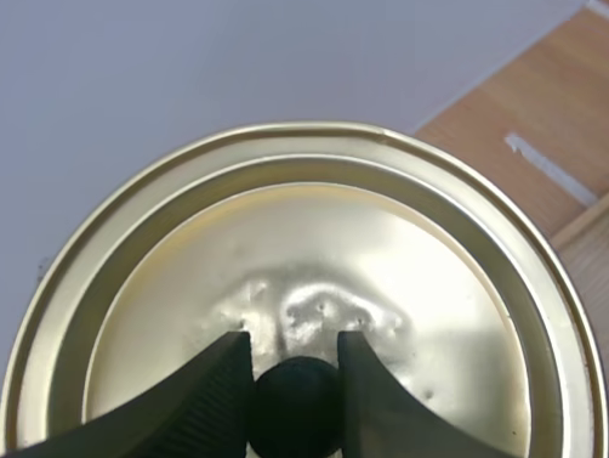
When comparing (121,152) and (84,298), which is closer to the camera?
(84,298)

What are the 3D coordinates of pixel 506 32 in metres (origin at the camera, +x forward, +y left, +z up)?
(0.380, -0.168, 0.164)

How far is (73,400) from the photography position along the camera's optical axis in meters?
0.153

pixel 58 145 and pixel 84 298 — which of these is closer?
pixel 84 298

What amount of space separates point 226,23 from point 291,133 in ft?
0.540

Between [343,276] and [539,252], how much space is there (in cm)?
6.3

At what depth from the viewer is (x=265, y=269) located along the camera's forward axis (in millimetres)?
161

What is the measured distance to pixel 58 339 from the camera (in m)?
0.149

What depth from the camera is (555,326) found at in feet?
0.445

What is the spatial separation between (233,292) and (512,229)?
9.3 cm

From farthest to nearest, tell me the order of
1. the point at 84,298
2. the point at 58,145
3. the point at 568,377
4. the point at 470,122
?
1. the point at 470,122
2. the point at 58,145
3. the point at 84,298
4. the point at 568,377

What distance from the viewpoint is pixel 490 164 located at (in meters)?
0.371

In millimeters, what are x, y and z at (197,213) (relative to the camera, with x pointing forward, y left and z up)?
(165, 36, 5)

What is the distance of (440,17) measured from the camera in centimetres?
32.3

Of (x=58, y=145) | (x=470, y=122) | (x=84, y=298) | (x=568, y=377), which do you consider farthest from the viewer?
(x=470, y=122)

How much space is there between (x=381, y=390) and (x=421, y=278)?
7.4 centimetres

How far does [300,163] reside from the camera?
15.8 centimetres

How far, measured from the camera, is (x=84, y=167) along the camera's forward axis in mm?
304

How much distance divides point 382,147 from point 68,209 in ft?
0.774

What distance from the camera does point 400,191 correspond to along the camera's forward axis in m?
0.156

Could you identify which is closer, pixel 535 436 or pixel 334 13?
pixel 535 436

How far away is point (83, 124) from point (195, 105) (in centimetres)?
6.7

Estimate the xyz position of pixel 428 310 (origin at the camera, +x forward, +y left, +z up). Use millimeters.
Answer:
(152, -41, -27)
